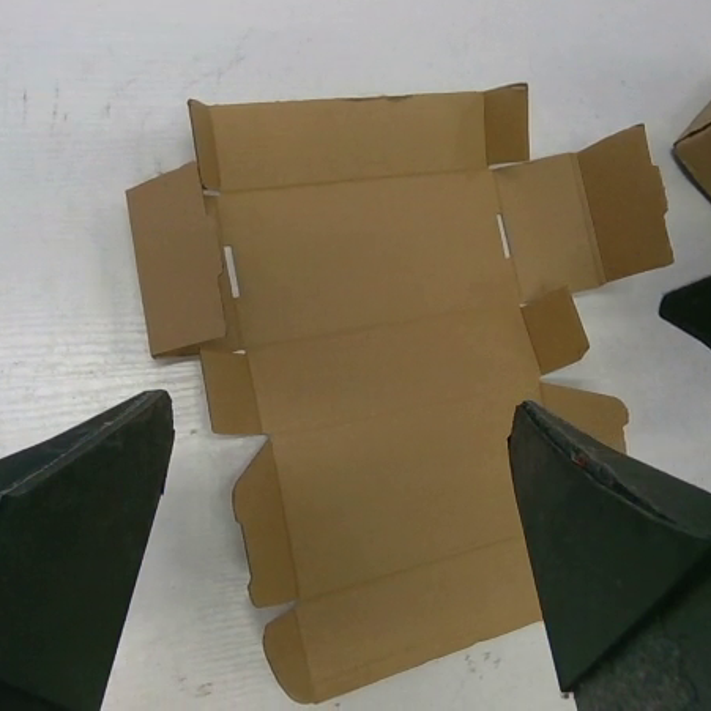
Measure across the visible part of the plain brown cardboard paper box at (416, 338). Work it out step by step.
Real span ≈ 32.9 cm
Opposite edges: (381, 99), (462, 646)
Apparent span = √((462 − 381)² + (646 − 99)²) = 553 px
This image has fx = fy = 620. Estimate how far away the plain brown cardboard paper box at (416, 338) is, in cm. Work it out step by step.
Depth = focal length × real span ÷ apparent span = 620 × 32.9 ÷ 553 = 36.9 cm
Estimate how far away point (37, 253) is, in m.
0.322
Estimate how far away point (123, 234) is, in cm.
33.6
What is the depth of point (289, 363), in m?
0.349
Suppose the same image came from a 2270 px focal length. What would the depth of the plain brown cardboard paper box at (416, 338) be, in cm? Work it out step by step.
Depth = focal length × real span ÷ apparent span = 2270 × 32.9 ÷ 553 = 135.1 cm
